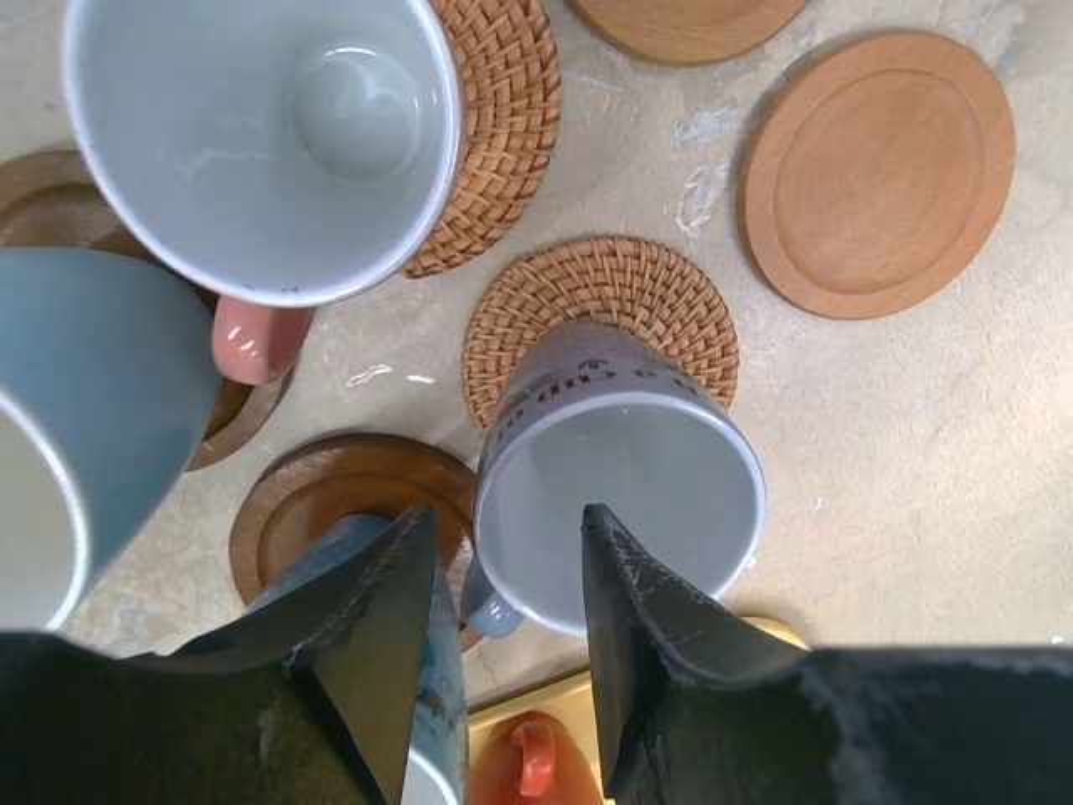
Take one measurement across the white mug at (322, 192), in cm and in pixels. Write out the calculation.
Real size ≈ 6.3 cm
Edges: (103, 192), (450, 192)
Size in pixels = 450 - 103 = 347 px
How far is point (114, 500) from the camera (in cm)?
13.8
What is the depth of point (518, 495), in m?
0.178
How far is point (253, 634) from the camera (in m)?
0.075
